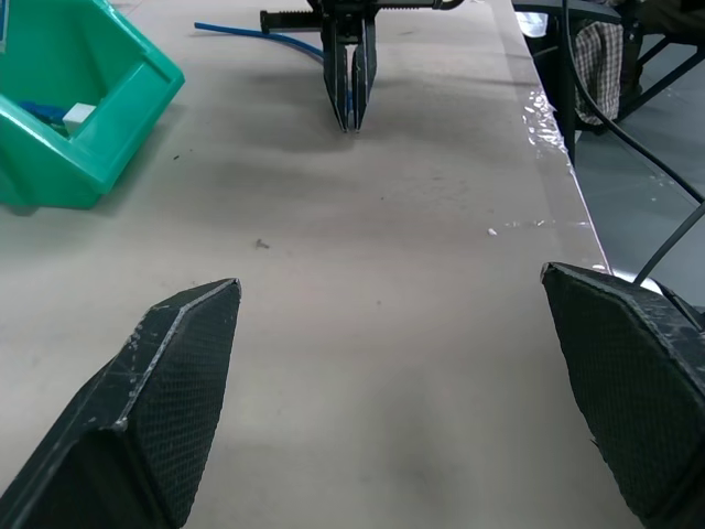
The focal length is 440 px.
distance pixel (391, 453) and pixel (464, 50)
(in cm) 35.0
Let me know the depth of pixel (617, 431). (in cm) 7.2
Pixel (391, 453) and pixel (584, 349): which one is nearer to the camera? pixel (584, 349)
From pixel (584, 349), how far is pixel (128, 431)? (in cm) 7.8
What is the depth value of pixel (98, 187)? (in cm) 22.2
